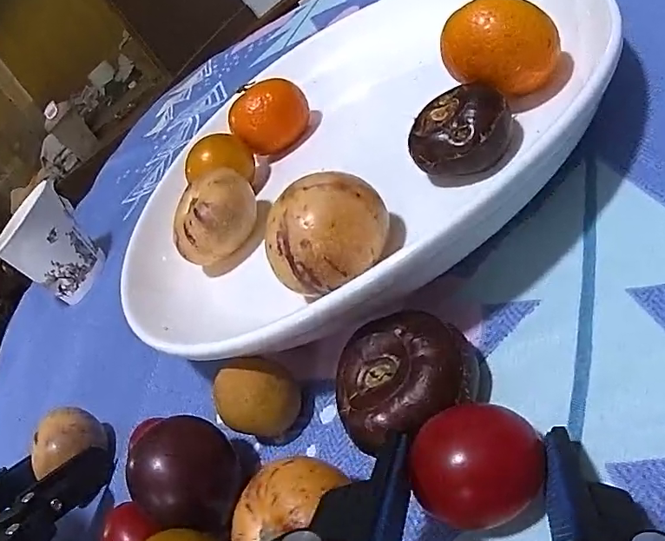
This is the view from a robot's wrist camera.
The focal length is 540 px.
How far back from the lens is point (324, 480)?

roughly 12.3 cm

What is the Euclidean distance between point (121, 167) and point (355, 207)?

roughly 49.9 cm

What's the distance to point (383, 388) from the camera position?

roughly 13.8 cm

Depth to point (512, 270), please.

roughly 16.1 cm

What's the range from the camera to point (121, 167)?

roughly 58.4 cm

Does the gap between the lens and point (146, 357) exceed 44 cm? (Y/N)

N

